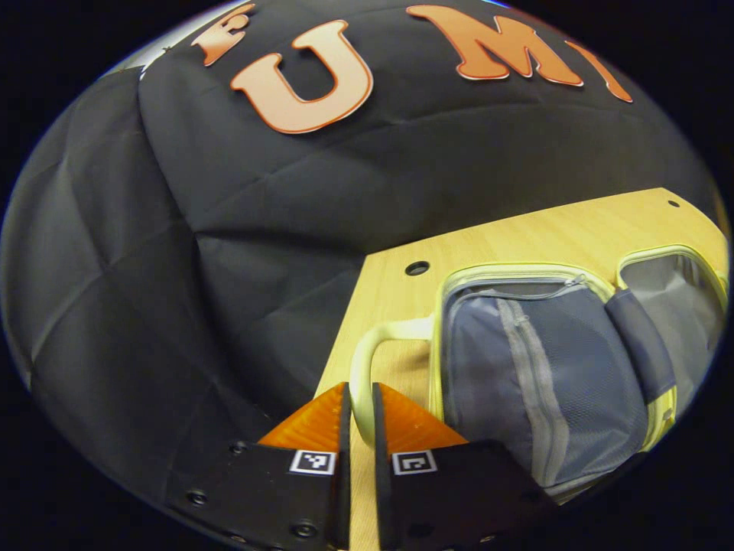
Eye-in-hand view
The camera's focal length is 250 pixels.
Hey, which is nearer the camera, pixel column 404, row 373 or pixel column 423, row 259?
pixel column 404, row 373
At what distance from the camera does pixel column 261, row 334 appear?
Depth: 0.673 m.
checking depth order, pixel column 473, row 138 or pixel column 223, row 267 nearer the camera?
It looks like pixel column 473, row 138 is nearer.
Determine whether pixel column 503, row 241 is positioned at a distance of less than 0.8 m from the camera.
Yes.
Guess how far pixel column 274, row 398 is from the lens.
0.695 m, roughly.
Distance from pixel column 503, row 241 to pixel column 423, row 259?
Around 0.201 m, point to point.
